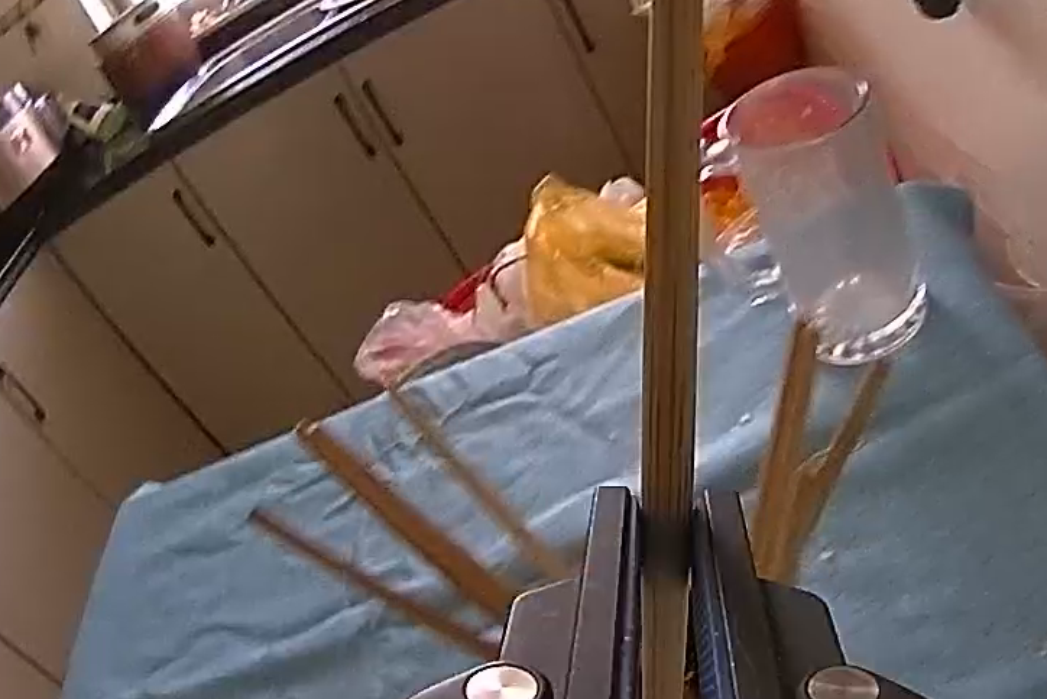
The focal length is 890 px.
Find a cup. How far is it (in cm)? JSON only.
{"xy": [807, 148], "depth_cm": 42.4}
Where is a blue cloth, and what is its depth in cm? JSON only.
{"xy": [992, 559], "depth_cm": 37.4}
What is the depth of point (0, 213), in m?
1.386
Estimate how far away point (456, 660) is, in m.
0.439
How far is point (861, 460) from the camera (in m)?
0.447
